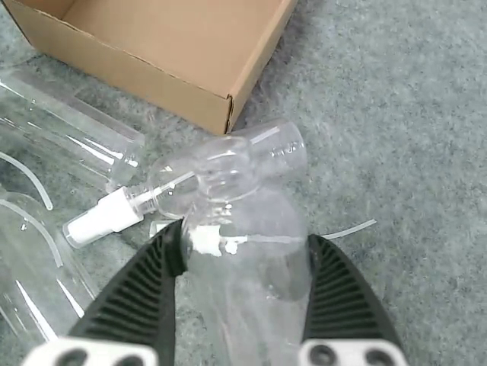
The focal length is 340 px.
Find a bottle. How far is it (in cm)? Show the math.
Location: (244, 232)
Endpoints: (185, 258), (305, 247)
Apparent size = sqrt((305 - 185)**2 + (258 - 247)**2) = 121 px
Physical size ~ 4.5 cm
Depth = focal length * physical size / apparent size = 340 * 4.5 / 121 = 12.6 cm
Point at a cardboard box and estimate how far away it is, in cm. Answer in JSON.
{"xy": [192, 56], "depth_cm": 26.2}
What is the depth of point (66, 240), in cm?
21.3
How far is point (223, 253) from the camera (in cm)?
12.4
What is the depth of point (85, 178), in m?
0.226
